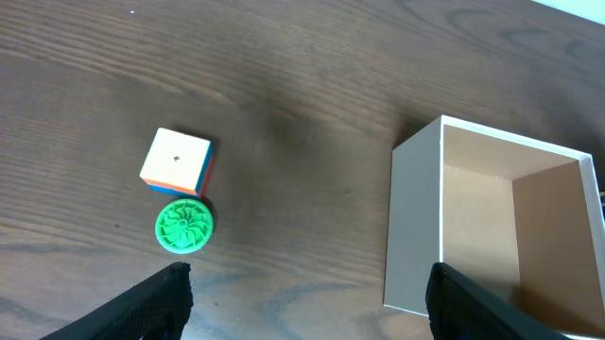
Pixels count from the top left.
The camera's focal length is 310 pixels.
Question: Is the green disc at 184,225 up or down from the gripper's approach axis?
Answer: down

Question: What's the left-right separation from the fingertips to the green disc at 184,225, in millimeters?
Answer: left: 112 mm

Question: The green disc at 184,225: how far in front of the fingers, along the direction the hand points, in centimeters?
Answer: 16.4 cm

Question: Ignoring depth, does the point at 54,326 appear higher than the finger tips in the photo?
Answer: no

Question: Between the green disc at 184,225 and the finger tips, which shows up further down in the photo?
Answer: the finger tips

